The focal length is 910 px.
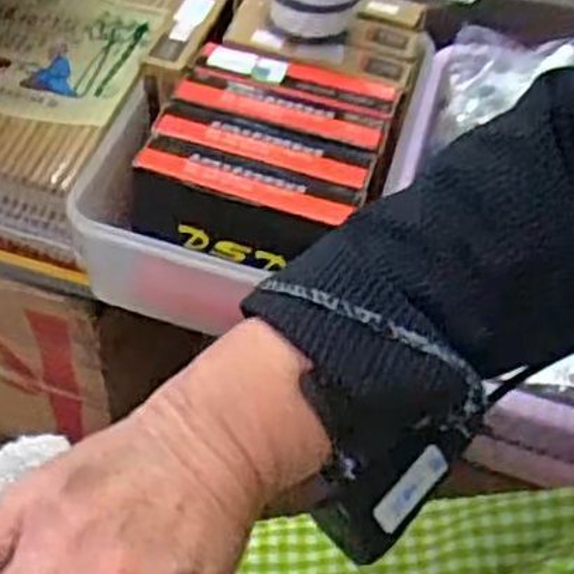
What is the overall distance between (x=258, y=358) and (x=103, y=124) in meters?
0.310

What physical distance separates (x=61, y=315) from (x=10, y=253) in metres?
0.165

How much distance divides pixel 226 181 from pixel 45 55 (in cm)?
19.2

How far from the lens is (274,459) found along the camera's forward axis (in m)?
0.323

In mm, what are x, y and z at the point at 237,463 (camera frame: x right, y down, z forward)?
(-17, 62, 319)

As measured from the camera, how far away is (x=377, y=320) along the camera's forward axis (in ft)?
1.078

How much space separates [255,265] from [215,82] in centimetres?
12.9

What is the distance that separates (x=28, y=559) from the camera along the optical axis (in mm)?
280

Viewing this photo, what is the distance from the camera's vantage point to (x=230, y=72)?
57.5 cm

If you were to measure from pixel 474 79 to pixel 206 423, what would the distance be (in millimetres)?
380

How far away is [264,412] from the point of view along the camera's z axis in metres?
0.326

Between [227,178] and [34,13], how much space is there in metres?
0.241

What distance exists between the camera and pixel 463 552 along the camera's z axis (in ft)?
1.424

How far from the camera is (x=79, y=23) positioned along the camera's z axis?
64.4cm

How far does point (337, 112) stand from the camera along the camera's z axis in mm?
563

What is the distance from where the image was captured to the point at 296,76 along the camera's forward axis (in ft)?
1.900

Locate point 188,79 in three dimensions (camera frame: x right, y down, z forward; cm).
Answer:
(-6.2, -13.0, 56.6)

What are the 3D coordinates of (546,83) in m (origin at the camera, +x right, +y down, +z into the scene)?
(0.103, -0.081, 0.368)
